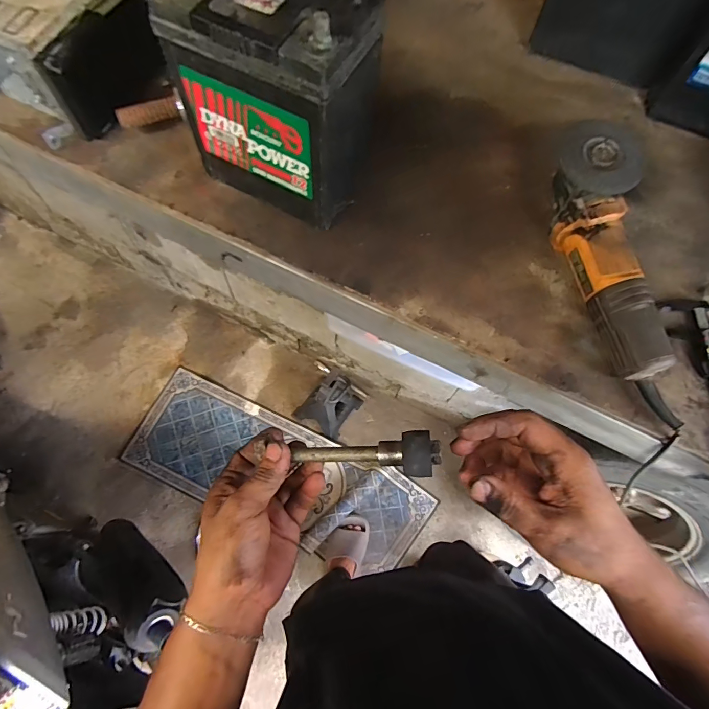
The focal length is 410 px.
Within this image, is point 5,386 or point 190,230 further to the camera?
point 5,386

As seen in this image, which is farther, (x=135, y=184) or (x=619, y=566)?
(x=135, y=184)

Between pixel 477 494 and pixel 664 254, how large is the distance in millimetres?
496

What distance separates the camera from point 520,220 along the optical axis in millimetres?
588

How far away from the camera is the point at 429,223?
58.3 centimetres

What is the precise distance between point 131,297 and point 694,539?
200.0cm

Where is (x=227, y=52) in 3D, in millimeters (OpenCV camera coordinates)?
(-121, -275, 410)

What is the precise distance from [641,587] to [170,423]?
1.457 metres

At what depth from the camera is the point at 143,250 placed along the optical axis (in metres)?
1.520

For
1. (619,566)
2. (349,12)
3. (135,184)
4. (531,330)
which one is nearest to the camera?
(619,566)

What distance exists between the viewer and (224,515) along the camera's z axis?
0.864ft

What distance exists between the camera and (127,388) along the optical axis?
4.886ft

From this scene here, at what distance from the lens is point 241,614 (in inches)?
9.89

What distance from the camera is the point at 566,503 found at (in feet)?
0.870

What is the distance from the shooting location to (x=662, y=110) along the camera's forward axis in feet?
2.157

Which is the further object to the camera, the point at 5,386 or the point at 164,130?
the point at 5,386

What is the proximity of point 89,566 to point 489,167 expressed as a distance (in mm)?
1132

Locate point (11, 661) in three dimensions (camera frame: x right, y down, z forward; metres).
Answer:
(-0.492, 0.440, 0.501)

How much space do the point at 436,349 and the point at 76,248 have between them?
1847 mm

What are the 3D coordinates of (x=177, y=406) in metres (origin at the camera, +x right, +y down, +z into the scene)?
(-0.664, 0.204, 1.459)

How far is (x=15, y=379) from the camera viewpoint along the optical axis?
4.890 ft

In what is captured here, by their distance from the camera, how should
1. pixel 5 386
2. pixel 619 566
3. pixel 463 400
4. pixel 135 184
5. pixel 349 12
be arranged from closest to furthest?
pixel 619 566, pixel 349 12, pixel 135 184, pixel 463 400, pixel 5 386

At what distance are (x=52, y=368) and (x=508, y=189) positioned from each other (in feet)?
5.510
